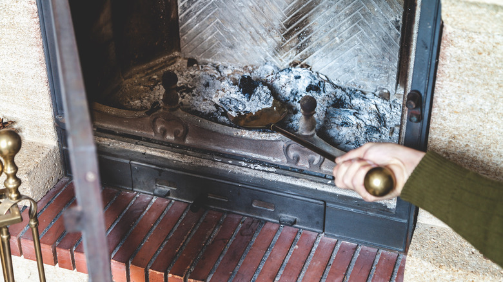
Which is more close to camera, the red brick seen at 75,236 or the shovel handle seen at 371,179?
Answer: The shovel handle.
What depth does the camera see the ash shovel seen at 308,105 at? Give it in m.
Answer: 1.464 metres.
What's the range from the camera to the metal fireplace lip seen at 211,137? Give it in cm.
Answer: 156.7 centimetres.
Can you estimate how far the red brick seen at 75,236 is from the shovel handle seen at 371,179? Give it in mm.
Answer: 661 millimetres.
